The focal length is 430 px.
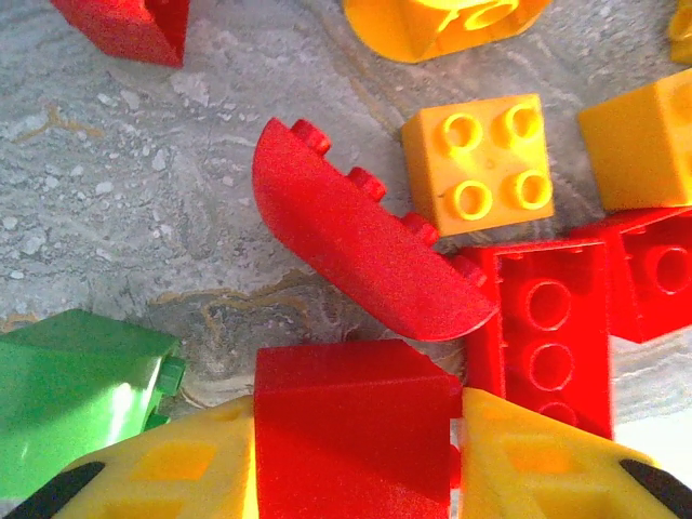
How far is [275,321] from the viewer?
0.390 feet

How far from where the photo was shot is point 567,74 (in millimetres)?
126

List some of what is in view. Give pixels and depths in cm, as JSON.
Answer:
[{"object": "red brick", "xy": [351, 417], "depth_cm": 8.0}]

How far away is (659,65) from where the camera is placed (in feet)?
0.428

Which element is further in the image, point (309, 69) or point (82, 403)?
point (309, 69)

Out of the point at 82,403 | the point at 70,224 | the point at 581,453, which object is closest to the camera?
the point at 581,453

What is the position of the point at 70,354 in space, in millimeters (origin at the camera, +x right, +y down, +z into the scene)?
(-57, 19, 86)

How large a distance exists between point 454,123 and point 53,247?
0.107 m

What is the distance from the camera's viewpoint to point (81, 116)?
108 mm

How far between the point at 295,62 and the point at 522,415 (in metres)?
0.102

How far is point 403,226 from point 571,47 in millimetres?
86

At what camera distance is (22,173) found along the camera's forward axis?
4.21 inches

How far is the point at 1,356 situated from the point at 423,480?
0.086 metres

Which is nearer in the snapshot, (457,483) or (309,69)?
(457,483)

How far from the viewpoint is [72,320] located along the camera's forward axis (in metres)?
0.103

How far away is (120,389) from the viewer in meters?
0.092

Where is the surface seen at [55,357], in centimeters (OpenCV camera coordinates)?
(-5.9, 1.9, 8.4)

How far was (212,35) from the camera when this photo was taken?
0.365 feet
